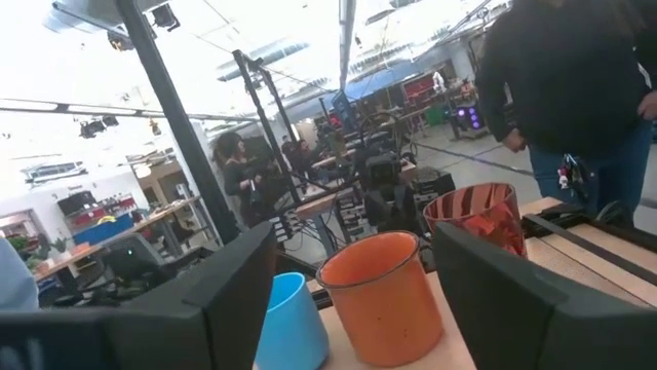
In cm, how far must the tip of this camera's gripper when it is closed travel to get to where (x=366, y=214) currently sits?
49.0

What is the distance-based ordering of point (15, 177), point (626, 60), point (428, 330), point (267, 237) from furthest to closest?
point (15, 177)
point (626, 60)
point (428, 330)
point (267, 237)

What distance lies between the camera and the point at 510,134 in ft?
4.50

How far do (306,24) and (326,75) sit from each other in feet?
2.33

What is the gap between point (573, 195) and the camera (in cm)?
130.8

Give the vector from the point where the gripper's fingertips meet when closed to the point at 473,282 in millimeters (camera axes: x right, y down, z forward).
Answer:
(26, 5, -28)

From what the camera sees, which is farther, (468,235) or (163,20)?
(163,20)

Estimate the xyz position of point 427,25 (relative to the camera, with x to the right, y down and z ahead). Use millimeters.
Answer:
(1392, -2239, 4569)

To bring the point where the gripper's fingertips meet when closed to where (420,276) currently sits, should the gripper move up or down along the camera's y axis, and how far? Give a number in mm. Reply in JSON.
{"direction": "down", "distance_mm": 70}

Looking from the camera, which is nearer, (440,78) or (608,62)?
(608,62)

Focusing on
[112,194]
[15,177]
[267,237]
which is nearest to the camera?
[267,237]

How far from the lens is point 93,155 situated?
417.7 centimetres

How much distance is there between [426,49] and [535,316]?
5.18 meters

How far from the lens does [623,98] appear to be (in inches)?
44.29

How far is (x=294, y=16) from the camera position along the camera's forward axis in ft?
13.96

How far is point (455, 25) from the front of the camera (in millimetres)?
4569

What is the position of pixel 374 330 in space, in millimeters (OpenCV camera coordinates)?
(43, 133, 305)

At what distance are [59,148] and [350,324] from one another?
15.912 ft

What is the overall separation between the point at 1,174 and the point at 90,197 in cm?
82.1

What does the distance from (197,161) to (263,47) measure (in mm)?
4179

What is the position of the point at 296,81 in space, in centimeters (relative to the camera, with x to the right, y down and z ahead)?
(-43.7, -145.3, 459.4)

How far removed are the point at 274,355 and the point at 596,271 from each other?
12.96 inches

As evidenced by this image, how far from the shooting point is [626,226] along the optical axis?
1.977 ft

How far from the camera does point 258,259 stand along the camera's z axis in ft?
0.28

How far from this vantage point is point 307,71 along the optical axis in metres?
4.59

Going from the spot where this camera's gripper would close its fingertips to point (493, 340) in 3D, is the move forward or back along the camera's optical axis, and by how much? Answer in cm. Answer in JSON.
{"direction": "back", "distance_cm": 3.5}

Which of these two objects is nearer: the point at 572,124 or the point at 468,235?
the point at 468,235
